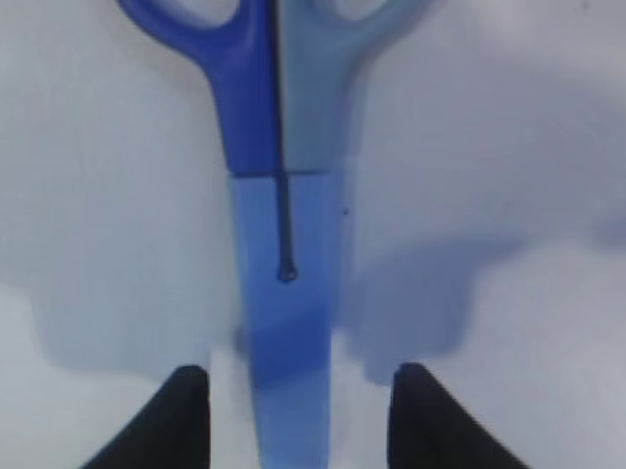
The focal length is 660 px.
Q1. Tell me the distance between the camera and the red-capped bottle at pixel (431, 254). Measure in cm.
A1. not found

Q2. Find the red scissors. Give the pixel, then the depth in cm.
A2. not in the image

